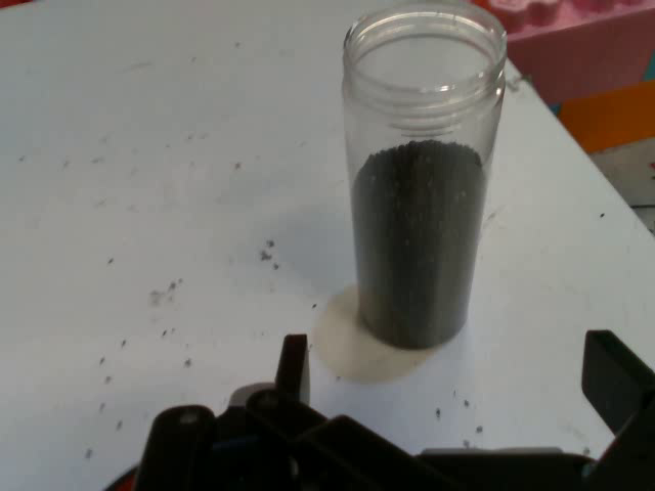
> Would the spot at pixel x=425, y=128 be farther from the viewpoint than the spot at pixel x=440, y=279?
(A) Yes
(B) No
B
> Find the distance between the spot at pixel x=116, y=89 and the camera.
(A) 0.551 m
(B) 0.274 m
(C) 1.108 m
(D) 2.227 m
A
> Is it the spot at pixel x=315, y=47 or the spot at pixel x=200, y=330 that's closer to the camera?
(A) the spot at pixel x=200, y=330
(B) the spot at pixel x=315, y=47
A
